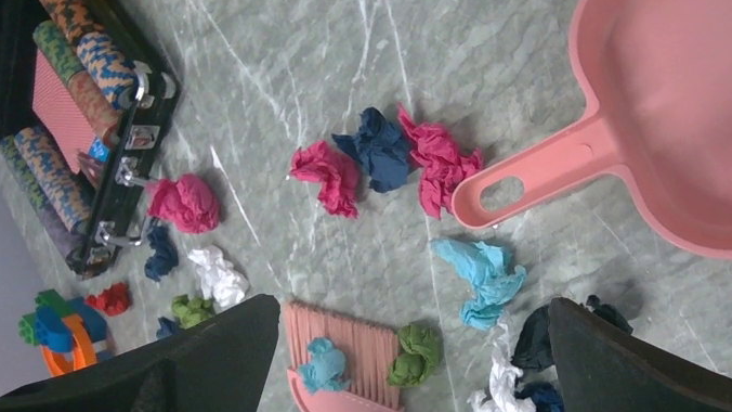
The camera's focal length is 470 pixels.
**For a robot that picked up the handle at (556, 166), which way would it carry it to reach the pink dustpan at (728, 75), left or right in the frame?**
Right.

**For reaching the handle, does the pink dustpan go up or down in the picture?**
Down.

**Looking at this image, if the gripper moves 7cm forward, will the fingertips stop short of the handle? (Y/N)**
Y.

